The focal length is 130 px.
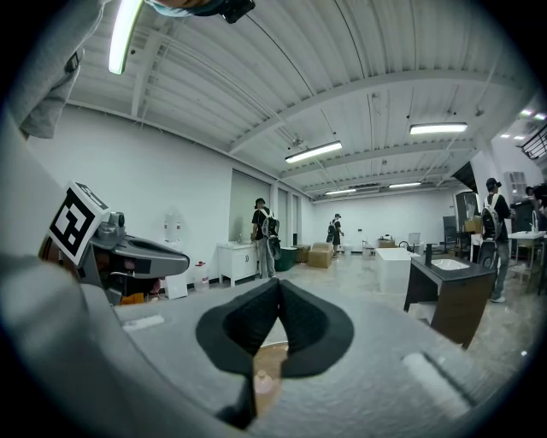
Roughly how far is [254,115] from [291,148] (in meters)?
1.205

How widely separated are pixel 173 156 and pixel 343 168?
440.0 centimetres

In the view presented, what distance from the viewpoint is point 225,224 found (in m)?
2.671

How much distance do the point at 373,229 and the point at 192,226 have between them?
6.193m

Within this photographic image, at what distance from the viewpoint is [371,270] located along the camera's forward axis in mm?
2889

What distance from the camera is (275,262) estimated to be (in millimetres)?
3445

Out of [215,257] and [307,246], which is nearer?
[215,257]

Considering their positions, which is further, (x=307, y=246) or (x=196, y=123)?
(x=307, y=246)

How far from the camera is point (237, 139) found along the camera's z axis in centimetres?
245.8

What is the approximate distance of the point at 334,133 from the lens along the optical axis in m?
2.173

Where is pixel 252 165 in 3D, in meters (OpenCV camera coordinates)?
(-0.630, -1.274, 3.176)

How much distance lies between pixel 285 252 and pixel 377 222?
13.660 ft

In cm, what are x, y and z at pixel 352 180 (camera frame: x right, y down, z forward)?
(282.5, -131.0, 436.6)

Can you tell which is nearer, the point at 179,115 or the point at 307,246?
the point at 179,115

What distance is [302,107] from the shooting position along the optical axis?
1.516 metres

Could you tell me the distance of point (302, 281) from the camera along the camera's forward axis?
2.580 m

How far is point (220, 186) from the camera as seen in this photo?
2.629 m
